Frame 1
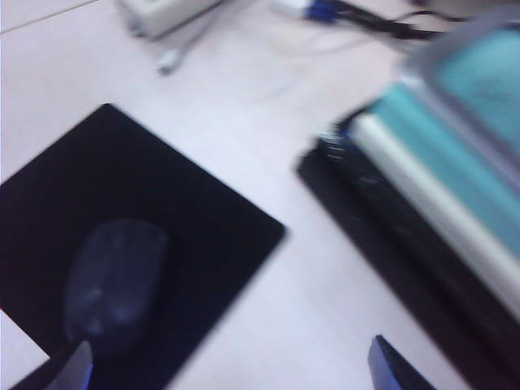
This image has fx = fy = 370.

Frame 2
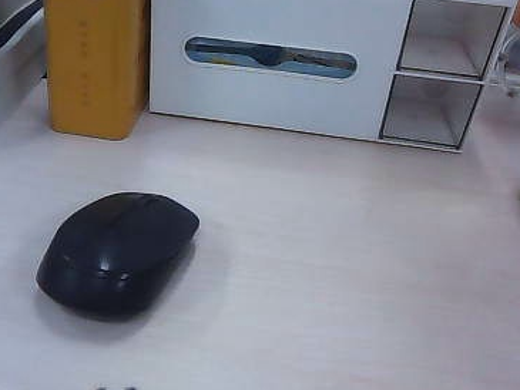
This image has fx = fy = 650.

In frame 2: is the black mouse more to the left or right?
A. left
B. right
A.

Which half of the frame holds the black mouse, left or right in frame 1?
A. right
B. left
B.

